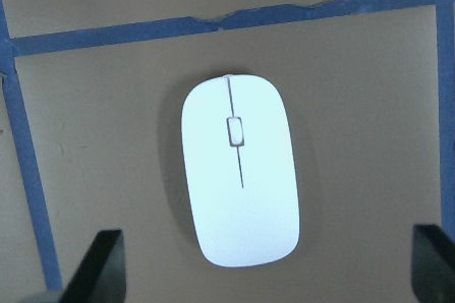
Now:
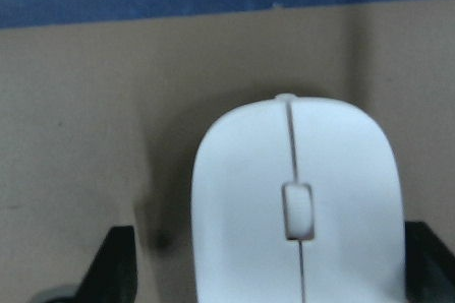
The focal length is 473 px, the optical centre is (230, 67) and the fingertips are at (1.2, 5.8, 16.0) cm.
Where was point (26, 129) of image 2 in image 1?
[91, 103]
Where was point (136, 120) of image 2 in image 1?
[150, 94]
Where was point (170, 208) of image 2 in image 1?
[169, 141]
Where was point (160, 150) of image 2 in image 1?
[162, 109]
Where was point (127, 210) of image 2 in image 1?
[146, 144]
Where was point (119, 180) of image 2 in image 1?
[141, 127]
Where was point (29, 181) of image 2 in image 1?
[92, 132]
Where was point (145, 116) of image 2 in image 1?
[154, 92]
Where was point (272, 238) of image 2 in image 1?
[223, 146]
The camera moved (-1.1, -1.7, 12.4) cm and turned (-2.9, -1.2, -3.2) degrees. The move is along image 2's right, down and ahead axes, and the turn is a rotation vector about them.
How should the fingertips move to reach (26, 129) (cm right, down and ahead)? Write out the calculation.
Same point in image 1: (91, 103)
Lens distortion: small
Without the rotation = (91, 103) rotated by (2.9, 1.2, 3.2) degrees = (101, 71)
Shift in x = 101 − 26 = 75 px
Pixels from centre = 101 − 230 = -129 px
Depth = (focal length × move right − pixels from centre × move ahead) / shift = (473 × (-1.1) − (-129) × 12.4) / 75 = (-520.3 − (-1599.6)) / 75 = 1079.3 / 75 = 14.4 cm
Right of the camera = (x − centre x) × depth / focal length = (26 − 230) × 14.4 / 473 = -6.2 cm
Down from the camera = (y − centre y) × depth / focal length = (129 − 67) × 14.4 / 473 = 1.9 cm
Offset = (right, down, depth) − fingertips = (-6.2, 1.9, 14.4) − (1.2, 5.8, 16.0) = (-7.4, -3.9, -1.6) cm
Would closing now pinch that exact spot? no
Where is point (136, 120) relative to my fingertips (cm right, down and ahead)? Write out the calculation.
Same point in image 1: (150, 94)
Lens distortion: small
Without the rotation = (150, 94) rotated by (2.9, 1.2, 3.2) degrees = (160, 66)
Shift in y = 66 − 120 = -54 px
Pixels from centre = 66 − 67 = -1 px
Depth = (focal length × move down − pixels from centre × move ahead) / shift = (473 × (-1.7) − (-1) × 12.4) / (-54) = (-804.1 − (-12.4)) / (-54) = -791.7 / (-54) = 14.7 cm
Right of the camera = (x − centre x) × depth / focal length = (136 − 230) × 14.7 / 473 = -2.9 cm
Down from the camera = (y − centre y) × depth / focal length = (120 − 67) × 14.7 / 473 = 1.6 cm
Offset = (right, down, depth) − fingertips = (-2.9, 1.6, 14.7) − (1.2, 5.8, 16.0) = (-4.1, -4.2, -1.3) cm
Would closing now pinch that exact spot? no
